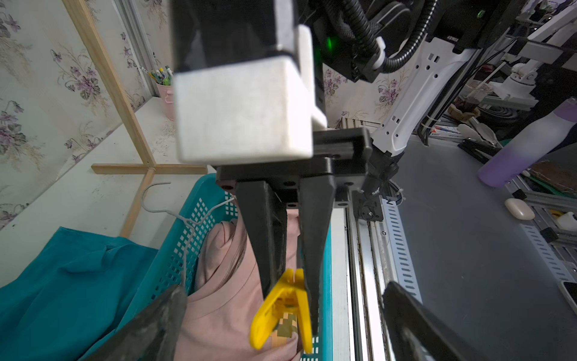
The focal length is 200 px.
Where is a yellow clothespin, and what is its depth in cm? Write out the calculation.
Position in the image: (287, 298)
Edge pixels: (256, 313), (308, 310)
Apparent span = √((308 − 256)² + (313 − 310)²) = 52 px
Physical span ≈ 2.7 cm
Distance = focal length × physical span ÷ apparent span = 200 × 2.7 ÷ 52 = 10.4 cm
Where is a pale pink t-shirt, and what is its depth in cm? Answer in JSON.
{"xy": [225, 302], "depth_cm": 29.9}
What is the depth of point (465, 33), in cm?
28.5
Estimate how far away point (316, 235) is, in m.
0.110
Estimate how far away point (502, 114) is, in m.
1.092
